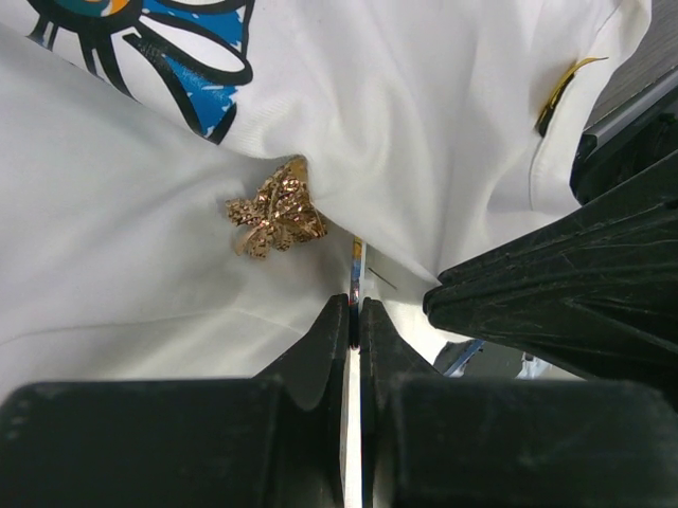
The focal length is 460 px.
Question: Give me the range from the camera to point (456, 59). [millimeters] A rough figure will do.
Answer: About 177 mm

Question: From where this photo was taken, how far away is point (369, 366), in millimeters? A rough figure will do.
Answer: About 90 mm

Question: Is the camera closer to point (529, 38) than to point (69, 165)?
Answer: No

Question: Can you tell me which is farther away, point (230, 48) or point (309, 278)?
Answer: Point (309, 278)

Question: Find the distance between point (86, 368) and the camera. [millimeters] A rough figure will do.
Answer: About 122 mm

